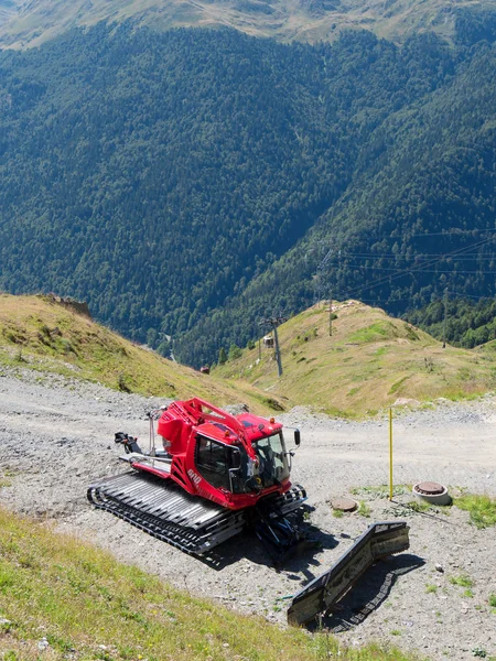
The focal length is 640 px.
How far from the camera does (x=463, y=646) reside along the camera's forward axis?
12.5 meters

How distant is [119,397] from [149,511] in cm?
1358

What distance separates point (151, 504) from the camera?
1708 centimetres

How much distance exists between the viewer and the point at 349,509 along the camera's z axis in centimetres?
1816

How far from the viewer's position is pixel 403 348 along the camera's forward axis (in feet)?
233

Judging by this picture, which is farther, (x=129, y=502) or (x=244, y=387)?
(x=244, y=387)

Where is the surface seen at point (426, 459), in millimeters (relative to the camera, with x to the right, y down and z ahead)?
(6238, 4538, 22375)

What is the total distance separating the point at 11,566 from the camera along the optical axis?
1070cm

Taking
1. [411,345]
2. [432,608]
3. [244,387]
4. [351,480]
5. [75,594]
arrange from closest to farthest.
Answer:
[75,594]
[432,608]
[351,480]
[244,387]
[411,345]

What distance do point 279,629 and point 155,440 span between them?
471 inches

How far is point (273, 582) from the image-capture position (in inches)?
579

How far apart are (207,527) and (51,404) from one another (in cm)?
1402

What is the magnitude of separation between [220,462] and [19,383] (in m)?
17.2

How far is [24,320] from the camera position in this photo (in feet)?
123

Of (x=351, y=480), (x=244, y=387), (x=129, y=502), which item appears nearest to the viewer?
(x=129, y=502)

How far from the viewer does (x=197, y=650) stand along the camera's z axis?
1018cm

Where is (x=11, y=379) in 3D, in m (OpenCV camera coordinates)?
(-11.26, 2.34, 30.42)

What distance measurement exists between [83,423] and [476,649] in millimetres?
16889

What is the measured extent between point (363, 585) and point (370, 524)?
2.16 metres

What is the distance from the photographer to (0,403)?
87.2ft

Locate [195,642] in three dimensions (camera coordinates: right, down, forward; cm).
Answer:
(-85, 508, 1038)

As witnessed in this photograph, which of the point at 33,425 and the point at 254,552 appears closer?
the point at 254,552

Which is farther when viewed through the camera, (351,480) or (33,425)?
(33,425)
